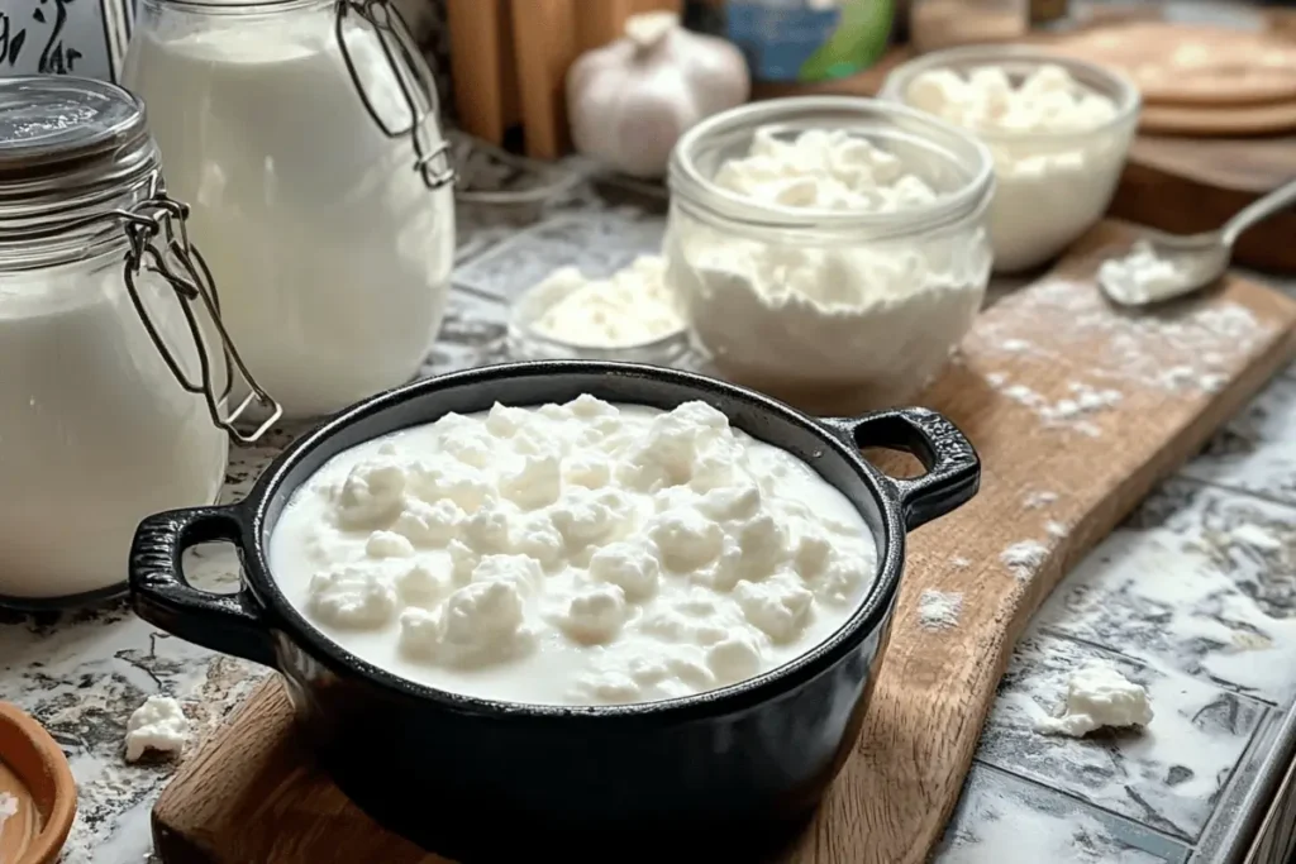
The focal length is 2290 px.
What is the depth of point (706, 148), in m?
0.86
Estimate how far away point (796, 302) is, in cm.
79.0
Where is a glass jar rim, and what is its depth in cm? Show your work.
Position in the image: (823, 218)
Opposite edges: (670, 163), (991, 173)
Size in pixels = sqrt((991 - 670)^2 + (173 - 163)^2) = 321 px
Actual size ≈ 11.6 cm
Depth = focal length * actual size / size in pixels = 2290 * 11.6 / 321 = 82.8 cm
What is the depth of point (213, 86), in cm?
73.4
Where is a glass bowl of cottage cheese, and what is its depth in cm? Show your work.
Position in the image: (828, 247)
Opposite edges: (670, 220), (989, 272)
Size in pixels = sqrt((989 - 670)^2 + (272 - 220)^2) = 323 px
Actual size ≈ 11.4 cm
Depth = focal length * actual size / size in pixels = 2290 * 11.4 / 323 = 80.8 cm
